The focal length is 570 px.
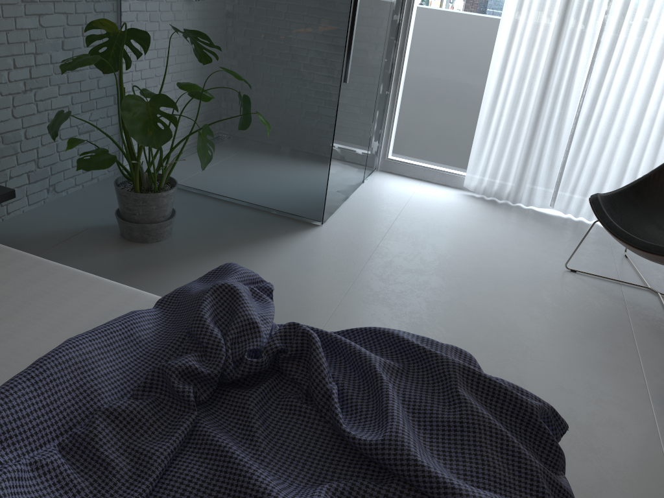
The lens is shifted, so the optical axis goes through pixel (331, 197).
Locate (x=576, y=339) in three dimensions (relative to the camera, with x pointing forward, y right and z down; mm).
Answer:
(2549, 1087, 630)

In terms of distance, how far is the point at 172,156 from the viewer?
3.53m

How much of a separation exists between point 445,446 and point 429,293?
1.70 m

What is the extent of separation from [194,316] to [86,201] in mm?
2248

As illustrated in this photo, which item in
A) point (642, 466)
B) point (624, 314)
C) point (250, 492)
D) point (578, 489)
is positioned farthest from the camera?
point (624, 314)

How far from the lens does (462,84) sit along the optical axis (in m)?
4.04

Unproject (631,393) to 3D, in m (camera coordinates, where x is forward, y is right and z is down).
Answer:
(2.24, 1.17, 0.77)

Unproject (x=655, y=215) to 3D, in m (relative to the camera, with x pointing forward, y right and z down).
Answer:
(3.13, 1.77, 0.10)

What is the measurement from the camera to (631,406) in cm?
217

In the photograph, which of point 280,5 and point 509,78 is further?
point 509,78

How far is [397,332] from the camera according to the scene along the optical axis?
1345mm

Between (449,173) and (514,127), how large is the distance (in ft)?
1.89

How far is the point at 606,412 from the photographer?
2.12m

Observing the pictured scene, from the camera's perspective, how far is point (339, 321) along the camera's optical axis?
96.3 inches

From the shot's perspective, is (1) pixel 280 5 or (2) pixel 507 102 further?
(2) pixel 507 102

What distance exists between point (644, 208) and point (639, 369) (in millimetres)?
1099

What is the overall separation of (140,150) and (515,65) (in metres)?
2.45

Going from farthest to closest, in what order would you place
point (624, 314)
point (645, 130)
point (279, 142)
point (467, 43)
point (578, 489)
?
point (467, 43) → point (645, 130) → point (279, 142) → point (624, 314) → point (578, 489)

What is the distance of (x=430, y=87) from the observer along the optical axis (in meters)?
4.12

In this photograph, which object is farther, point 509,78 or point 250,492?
point 509,78

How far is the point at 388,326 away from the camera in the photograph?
8.07 ft

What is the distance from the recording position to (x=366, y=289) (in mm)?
2725

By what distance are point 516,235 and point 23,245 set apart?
8.97 ft
